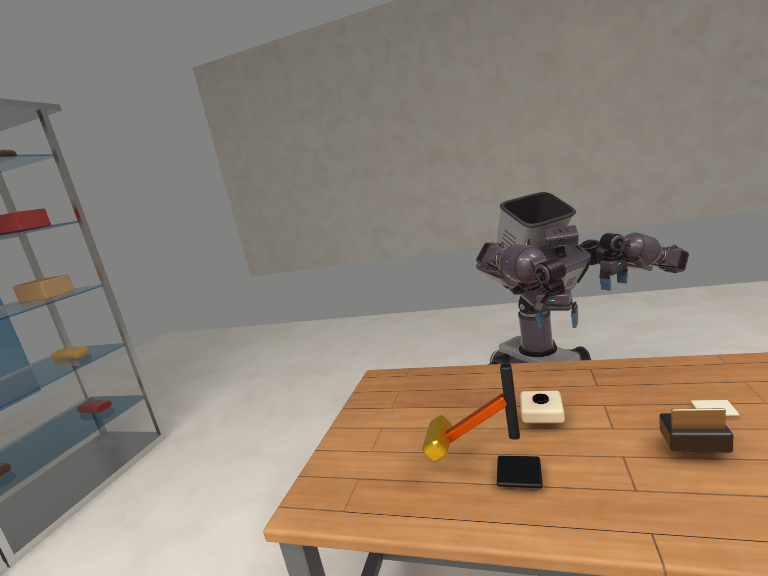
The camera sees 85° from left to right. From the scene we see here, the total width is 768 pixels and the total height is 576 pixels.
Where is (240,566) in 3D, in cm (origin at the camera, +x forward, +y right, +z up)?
(202.7, -68.9, -133.8)

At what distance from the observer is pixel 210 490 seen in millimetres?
2618

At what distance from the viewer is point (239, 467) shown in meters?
2.790

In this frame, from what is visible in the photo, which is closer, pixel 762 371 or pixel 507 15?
pixel 762 371

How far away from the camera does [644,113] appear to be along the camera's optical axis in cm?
681.0

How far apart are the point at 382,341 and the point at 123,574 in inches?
110.20

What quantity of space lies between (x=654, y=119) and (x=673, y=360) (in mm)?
6819

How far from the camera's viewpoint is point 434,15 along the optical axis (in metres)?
7.208

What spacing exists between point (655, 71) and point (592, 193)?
199.5 cm

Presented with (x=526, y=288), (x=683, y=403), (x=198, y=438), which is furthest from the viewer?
(x=198, y=438)

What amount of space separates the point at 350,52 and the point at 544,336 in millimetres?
7347

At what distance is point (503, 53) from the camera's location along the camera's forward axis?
7.097 meters

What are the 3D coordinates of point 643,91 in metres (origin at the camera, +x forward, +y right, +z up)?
(6.727, 4.137, 3.133)

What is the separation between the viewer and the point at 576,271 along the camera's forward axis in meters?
2.001

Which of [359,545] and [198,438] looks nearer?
[359,545]

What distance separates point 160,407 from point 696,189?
325.45 inches

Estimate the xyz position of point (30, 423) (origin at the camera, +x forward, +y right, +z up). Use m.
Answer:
(4.124, -3.455, -1.324)

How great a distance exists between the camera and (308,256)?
9.246m

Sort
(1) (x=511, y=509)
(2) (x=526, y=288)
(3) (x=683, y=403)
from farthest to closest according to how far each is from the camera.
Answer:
(2) (x=526, y=288), (3) (x=683, y=403), (1) (x=511, y=509)

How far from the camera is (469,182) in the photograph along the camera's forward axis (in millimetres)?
7864

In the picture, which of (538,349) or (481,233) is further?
(481,233)

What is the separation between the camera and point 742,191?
22.187 ft

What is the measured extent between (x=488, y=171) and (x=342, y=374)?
5.355 metres
